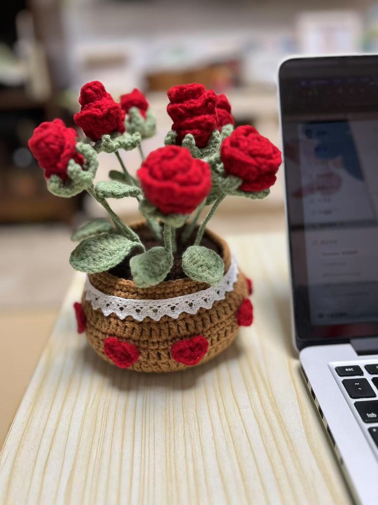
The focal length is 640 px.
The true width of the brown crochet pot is 9.2 cm.
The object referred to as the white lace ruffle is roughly 8.3 cm long.
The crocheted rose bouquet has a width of 16.4 cm.
